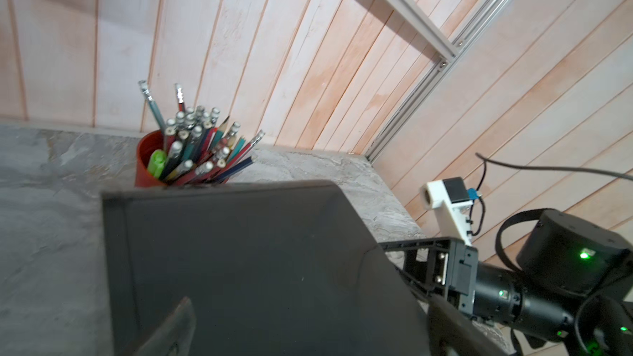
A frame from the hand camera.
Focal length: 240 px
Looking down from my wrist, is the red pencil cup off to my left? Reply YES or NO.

YES

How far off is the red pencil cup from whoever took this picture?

22.8 centimetres

